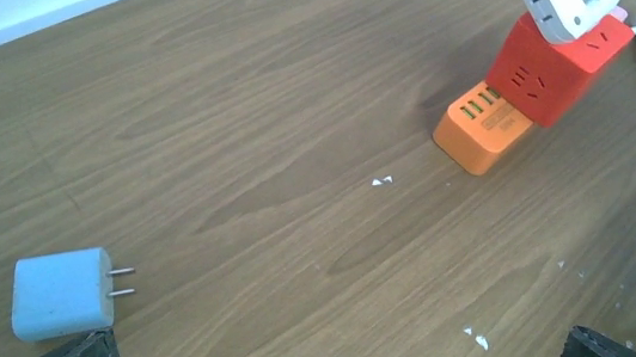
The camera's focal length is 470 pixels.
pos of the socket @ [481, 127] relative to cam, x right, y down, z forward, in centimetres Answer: (10.4, -4.6, 32.8)
